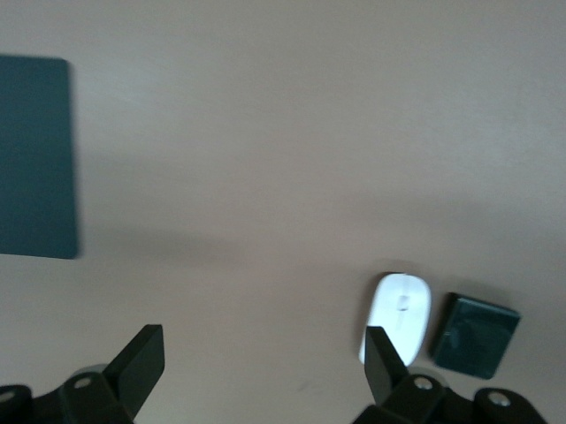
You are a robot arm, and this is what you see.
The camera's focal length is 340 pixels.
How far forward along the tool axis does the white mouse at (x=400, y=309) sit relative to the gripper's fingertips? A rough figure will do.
19 cm
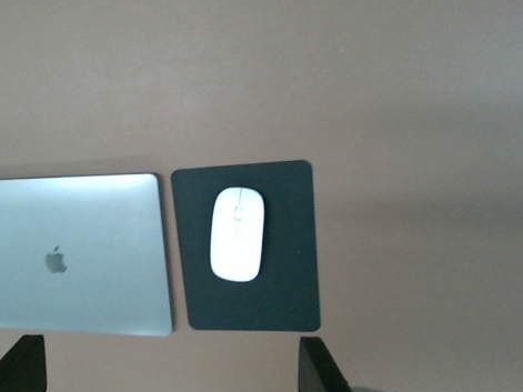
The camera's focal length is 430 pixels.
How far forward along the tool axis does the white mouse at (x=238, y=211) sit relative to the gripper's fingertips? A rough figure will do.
33 cm
